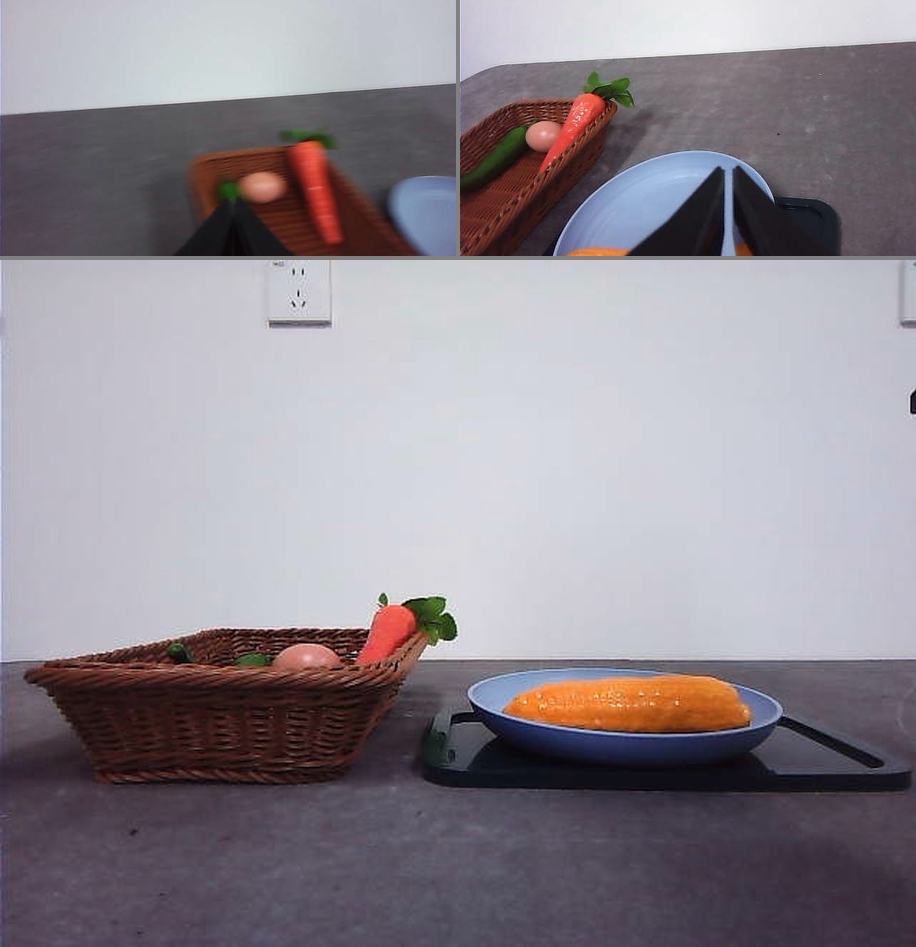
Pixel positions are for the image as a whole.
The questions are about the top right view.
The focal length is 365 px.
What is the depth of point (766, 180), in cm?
40.1
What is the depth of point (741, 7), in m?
0.71
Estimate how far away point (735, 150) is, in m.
0.46
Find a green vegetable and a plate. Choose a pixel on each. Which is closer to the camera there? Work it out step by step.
Green vegetable: at (492, 157), depth ≈ 47.0 cm
Plate: at (646, 196), depth ≈ 39.7 cm
Comparison: 39.7 < 47.0
Closer: plate
